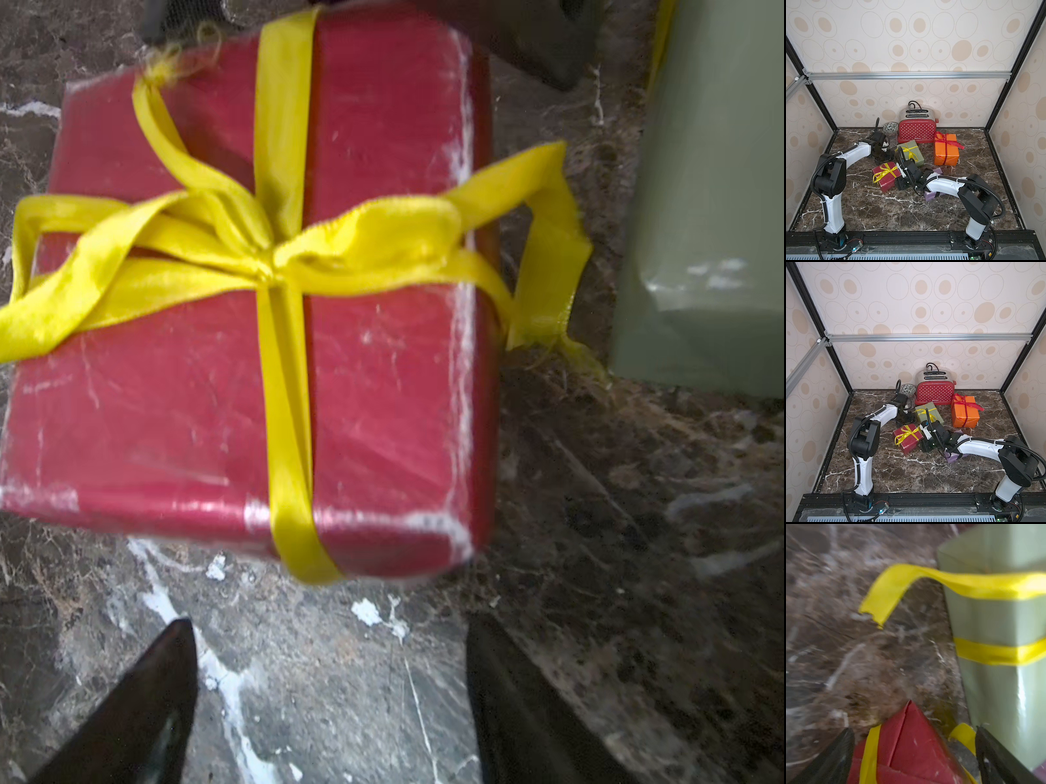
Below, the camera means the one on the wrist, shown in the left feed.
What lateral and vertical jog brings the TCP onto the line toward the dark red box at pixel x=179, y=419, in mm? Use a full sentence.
The end effector points straight at the dark red box at pixel x=179, y=419 after shifting 35 mm to the left and 37 mm up.
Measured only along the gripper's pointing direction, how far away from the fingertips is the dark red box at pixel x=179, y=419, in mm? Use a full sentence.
The forward distance from the fingertips along the tool axis to the dark red box at pixel x=179, y=419 is 24 mm.
